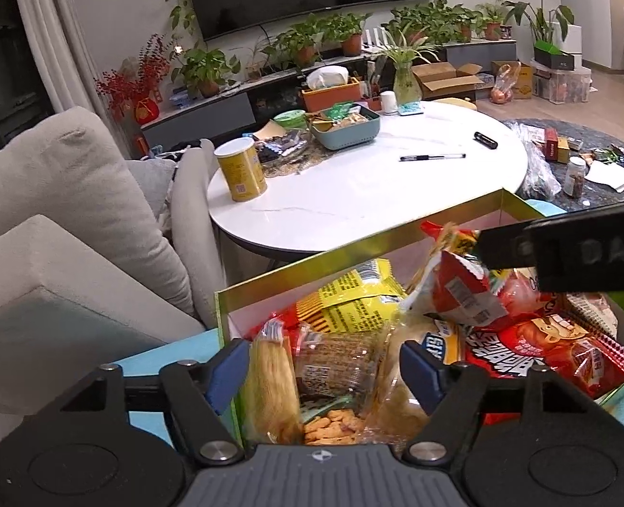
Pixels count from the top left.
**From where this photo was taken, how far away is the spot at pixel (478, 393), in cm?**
Depth: 8.0 cm.

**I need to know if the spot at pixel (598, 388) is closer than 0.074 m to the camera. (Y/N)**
N

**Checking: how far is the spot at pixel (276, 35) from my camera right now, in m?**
It's about 1.943 m away.

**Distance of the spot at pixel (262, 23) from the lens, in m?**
Approximately 1.847 m.

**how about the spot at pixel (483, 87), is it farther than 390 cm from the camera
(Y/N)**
N

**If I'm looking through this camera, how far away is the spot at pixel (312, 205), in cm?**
Roughly 66.3 cm from the viewpoint.

